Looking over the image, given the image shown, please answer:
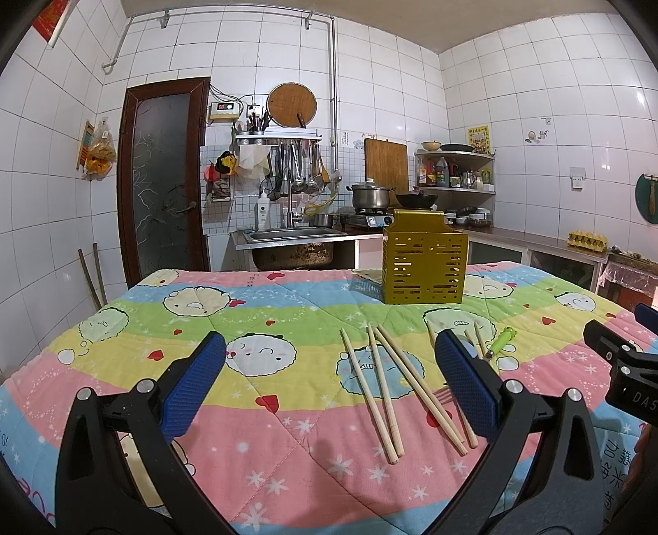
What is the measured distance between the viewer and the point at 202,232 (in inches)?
60.49

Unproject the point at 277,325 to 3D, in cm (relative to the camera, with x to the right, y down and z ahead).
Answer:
(-7.6, 9.4, 36.4)

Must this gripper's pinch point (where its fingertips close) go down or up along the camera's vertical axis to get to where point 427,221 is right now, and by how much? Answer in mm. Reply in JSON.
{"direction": "up", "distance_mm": 116}

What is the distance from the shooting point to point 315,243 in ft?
4.02

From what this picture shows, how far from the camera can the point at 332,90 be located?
1.65m

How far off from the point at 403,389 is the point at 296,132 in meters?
1.73

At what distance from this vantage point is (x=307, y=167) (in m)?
1.67

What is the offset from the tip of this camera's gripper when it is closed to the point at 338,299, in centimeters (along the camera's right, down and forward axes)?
(1.8, 3.2, 32.4)

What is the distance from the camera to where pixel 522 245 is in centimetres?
122.3

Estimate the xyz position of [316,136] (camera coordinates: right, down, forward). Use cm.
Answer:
(-8.4, -88.0, 163.0)

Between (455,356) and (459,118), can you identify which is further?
(459,118)

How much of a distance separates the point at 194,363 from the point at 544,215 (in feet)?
7.43

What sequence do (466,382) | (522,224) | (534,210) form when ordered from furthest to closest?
(522,224)
(534,210)
(466,382)

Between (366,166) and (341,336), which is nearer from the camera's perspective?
(341,336)

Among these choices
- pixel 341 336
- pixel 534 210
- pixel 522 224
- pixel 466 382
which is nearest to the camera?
pixel 466 382

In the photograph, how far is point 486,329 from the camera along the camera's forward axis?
321mm

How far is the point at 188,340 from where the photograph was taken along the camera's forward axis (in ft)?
0.98

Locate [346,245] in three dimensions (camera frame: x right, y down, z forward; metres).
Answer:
(0.098, -0.091, 1.376)

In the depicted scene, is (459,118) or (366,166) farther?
(459,118)

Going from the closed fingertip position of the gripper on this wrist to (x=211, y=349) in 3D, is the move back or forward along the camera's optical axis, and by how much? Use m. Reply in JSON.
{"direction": "back", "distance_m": 0.039}

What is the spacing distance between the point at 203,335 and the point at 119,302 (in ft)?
0.82

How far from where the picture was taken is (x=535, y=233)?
155.1 centimetres

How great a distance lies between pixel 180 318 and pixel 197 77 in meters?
1.77

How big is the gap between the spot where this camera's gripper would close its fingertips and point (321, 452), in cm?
11.4

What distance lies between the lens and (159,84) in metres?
1.15

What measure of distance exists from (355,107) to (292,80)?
547 millimetres

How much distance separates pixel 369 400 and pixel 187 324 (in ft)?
0.95
